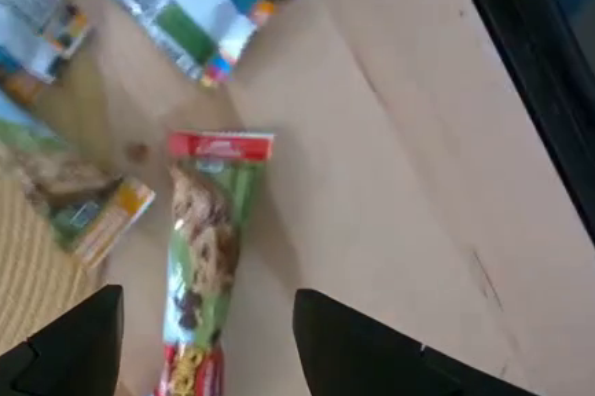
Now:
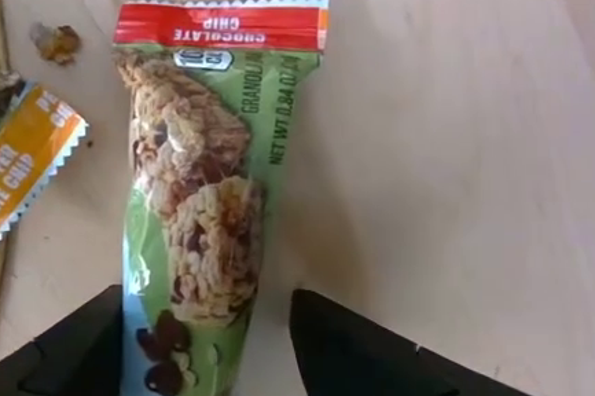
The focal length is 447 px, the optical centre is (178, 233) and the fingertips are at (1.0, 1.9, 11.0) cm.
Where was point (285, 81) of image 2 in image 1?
[249, 177]
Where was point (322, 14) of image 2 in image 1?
[270, 142]
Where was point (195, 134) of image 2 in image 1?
[206, 202]
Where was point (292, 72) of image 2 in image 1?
[253, 172]
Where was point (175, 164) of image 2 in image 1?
[199, 217]
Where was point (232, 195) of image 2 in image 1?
[223, 232]
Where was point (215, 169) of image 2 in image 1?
[214, 220]
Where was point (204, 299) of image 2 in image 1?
[208, 282]
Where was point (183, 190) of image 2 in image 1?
[200, 228]
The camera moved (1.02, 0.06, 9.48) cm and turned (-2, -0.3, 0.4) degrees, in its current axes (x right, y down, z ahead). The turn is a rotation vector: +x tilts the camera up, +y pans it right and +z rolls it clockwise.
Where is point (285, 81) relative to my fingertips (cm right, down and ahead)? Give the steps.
Match in image 1: (249, 177)
Lens distortion: small
With the camera's turn undone = (249, 177) rotated by (2, 0.3, -0.4) degrees = (251, 161)
Parallax in y = 161 - 81 = 80 px
Pixels from centre = 161 - 233 = -72 px
Depth = (focal length * move down - pixels from centre * move ahead) / parallax = (447 * 0.06 - (-72) * 9.48) / 80 = (26.82 - (-682.56)) / 80 = 709.38 / 80 = 8.9 cm
Right of the camera = (x - centre x) * depth / focal length = (285 - 178) * 8.9 / 447 = 2.1 cm
Down from the camera = (y - centre y) * depth / focal length = (81 - 233) * 8.9 / 447 = -3.0 cm
From the fingertips = (right, down, depth) - fingertips = (2.1, -3.0, 8.9) - (1.0, 1.9, 11.0) = (1.1, -4.9, -2.1) cm
Is that point where the fingertips would close? no
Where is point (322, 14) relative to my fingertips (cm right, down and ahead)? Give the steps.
Match in image 1: (270, 142)
Lens distortion: small
With the camera's turn undone = (270, 142) rotated by (2, 0.3, -0.4) degrees = (272, 125)
Parallax in y = 125 - 14 = 111 px
Pixels from centre = 125 - 233 = -108 px
Depth = (focal length * move down - pixels from centre * move ahead) / parallax = (447 * 0.06 - (-108) * 9.48) / 111 = (26.82 - (-1023.84)) / 111 = 1050.66 / 111 = 9.5 cm
Right of the camera = (x - centre x) * depth / focal length = (322 - 178) * 9.5 / 447 = 3.1 cm
Down from the camera = (y - centre y) * depth / focal length = (14 - 233) * 9.5 / 447 = -4.7 cm
From the fingertips = (right, down, depth) - fingertips = (3.1, -4.7, 9.5) - (1.0, 1.9, 11.0) = (2.1, -6.6, -1.5) cm
Is that point where the fingertips would close? no
